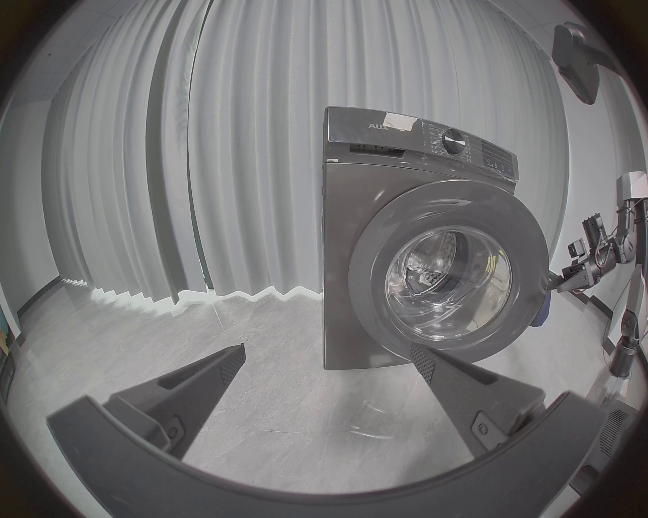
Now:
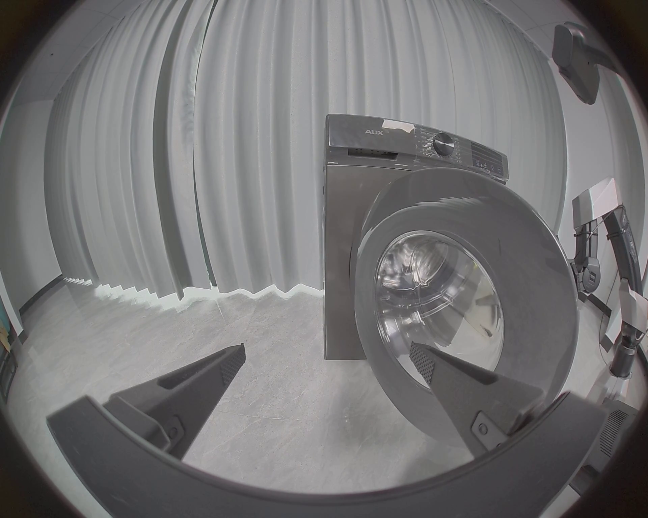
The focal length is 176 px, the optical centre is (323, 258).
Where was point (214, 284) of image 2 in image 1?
[210, 287]
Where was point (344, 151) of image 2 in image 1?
[345, 147]
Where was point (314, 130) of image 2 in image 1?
[313, 127]
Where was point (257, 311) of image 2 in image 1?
[254, 316]
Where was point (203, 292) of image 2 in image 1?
[199, 296]
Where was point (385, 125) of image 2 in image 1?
[387, 120]
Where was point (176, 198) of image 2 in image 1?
[169, 199]
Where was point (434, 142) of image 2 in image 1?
[444, 139]
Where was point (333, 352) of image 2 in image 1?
[333, 361]
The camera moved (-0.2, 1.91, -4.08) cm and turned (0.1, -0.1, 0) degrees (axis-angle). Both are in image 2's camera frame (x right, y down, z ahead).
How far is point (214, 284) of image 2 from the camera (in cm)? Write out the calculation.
Match in image 1: (210, 287)
Lens distortion: too large to triangulate
Depth by eye ≈ 106.0 cm
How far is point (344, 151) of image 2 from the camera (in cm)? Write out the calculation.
Match in image 1: (345, 147)
Lens distortion: too large to triangulate
Depth by eye ≈ 36.3 cm
